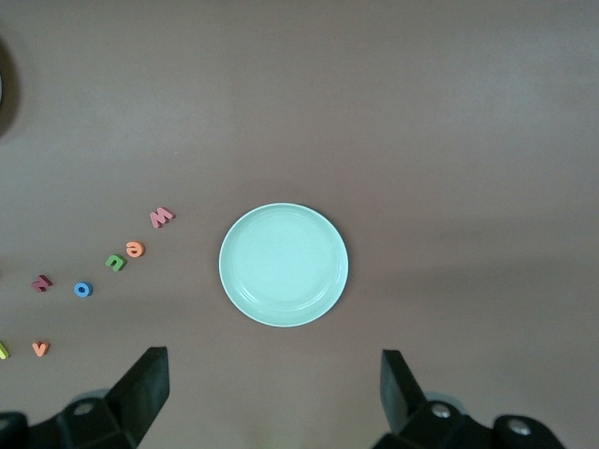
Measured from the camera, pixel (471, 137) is 531 millimetres away.
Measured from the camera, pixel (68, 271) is 593 millimetres away.
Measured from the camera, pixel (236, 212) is 565 millimetres away.
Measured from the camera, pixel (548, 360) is 592 millimetres away.
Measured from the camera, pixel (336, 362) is 607 millimetres away.
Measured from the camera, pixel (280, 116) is 535 millimetres away.
